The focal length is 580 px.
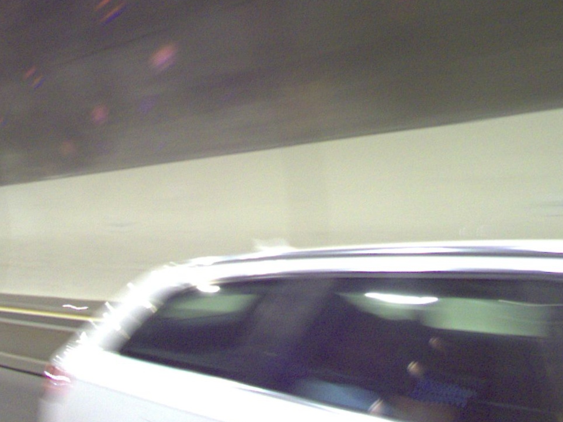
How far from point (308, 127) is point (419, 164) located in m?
1.94

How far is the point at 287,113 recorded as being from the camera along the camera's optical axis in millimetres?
10281

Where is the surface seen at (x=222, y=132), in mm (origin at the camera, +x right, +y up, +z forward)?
(-1131, 1443, 11106)

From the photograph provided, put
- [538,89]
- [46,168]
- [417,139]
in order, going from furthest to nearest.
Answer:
[46,168] > [417,139] > [538,89]

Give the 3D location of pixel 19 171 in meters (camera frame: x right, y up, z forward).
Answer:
(-7.01, 1.04, 14.80)

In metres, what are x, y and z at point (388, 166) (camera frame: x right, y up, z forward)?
(1.65, 0.68, 9.69)

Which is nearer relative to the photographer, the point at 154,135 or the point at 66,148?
the point at 154,135

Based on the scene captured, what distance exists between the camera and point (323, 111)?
996 cm

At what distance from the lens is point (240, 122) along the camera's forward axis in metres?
10.8

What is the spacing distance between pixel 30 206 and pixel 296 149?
27.4 ft

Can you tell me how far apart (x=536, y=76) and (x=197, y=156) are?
595 centimetres

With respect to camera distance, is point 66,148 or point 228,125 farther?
point 66,148

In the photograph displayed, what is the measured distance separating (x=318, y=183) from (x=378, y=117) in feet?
4.97

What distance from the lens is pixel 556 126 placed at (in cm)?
843

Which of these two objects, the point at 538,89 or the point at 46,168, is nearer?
the point at 538,89

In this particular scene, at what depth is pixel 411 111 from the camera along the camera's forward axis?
9270 millimetres

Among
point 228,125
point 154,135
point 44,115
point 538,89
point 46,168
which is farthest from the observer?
point 46,168

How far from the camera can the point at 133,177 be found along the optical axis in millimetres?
12631

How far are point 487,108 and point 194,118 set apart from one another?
16.9ft

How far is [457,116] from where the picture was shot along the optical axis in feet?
29.6

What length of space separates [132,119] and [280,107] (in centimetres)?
352

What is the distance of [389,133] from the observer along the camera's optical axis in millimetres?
9518

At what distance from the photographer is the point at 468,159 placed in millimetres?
9059
